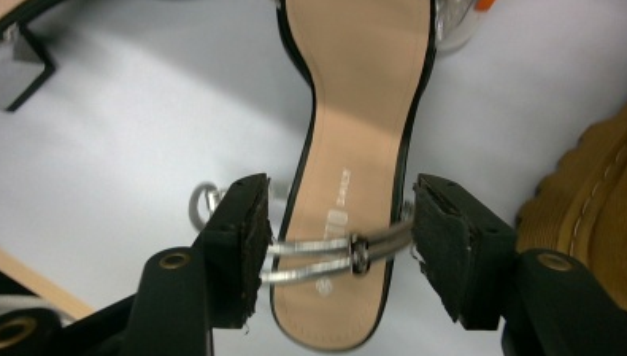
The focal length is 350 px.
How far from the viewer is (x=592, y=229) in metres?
0.14

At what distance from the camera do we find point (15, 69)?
226 mm

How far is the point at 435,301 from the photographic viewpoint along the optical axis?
198mm

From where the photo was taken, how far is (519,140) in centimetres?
19.3

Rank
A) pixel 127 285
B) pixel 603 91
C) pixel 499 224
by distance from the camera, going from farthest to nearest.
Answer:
pixel 127 285 → pixel 603 91 → pixel 499 224

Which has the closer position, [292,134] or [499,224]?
[499,224]

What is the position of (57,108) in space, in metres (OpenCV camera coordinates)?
(-0.169, -0.046, 0.224)

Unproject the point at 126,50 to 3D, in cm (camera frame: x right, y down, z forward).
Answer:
(-12.0, -8.2, 21.9)

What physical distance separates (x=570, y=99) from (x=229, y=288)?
208 millimetres

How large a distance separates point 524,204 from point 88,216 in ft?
0.87

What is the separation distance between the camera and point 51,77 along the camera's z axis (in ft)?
0.73

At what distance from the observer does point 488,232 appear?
7.3 cm

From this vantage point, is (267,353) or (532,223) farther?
(267,353)

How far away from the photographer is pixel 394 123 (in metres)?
0.16

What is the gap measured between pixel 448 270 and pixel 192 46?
7.82 inches

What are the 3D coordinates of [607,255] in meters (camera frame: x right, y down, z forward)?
(0.116, 0.030, 0.136)

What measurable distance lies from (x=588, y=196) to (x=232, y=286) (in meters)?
0.15

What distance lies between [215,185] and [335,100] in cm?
9.7

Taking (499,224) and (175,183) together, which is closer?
(499,224)

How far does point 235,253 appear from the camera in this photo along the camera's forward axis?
75 millimetres

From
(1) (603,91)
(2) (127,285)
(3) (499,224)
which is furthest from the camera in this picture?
(2) (127,285)

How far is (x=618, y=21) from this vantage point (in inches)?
7.41

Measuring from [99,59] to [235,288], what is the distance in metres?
0.21
